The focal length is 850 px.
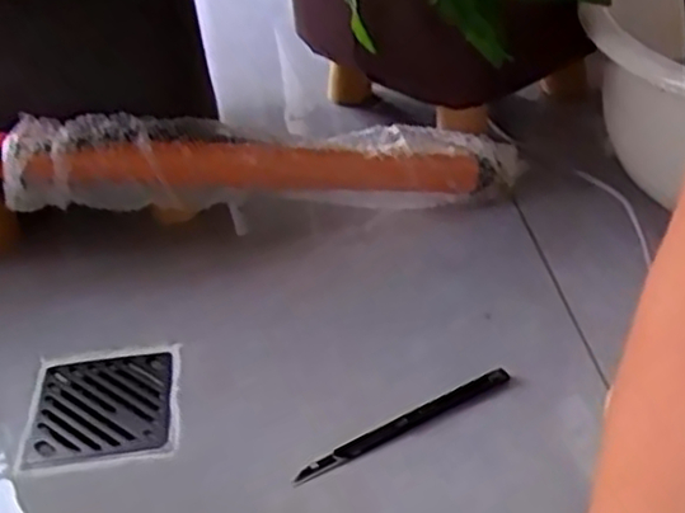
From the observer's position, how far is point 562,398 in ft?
1.855

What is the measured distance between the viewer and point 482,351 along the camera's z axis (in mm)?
600

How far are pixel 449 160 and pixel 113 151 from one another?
0.910ft

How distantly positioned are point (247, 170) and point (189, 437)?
0.215 meters

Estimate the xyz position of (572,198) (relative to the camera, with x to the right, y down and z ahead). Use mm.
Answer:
(198, -50, 736)

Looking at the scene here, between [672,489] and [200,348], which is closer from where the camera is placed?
[672,489]

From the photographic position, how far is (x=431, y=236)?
2.406 feet

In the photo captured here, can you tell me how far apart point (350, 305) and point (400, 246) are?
0.280 ft

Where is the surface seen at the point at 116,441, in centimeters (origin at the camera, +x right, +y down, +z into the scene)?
(-15.2, 12.4, 57.2)

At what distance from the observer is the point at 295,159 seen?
672 mm

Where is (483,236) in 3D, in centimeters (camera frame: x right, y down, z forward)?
(12.0, -1.7, 72.5)

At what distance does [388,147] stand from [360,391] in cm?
23.0

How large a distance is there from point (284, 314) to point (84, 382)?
6.26 inches

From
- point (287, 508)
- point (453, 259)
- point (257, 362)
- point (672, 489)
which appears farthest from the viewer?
point (453, 259)

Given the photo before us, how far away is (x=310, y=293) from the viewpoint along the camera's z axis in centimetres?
69.5

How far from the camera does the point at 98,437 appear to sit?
0.575m

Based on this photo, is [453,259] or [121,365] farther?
[453,259]

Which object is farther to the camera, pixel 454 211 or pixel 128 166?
pixel 454 211

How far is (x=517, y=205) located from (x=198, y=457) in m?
0.355

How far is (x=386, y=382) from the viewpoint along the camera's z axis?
1.922 feet

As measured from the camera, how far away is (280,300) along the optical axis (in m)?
0.689

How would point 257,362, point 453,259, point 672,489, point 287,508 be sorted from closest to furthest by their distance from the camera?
point 672,489 → point 287,508 → point 257,362 → point 453,259

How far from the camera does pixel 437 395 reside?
0.575m
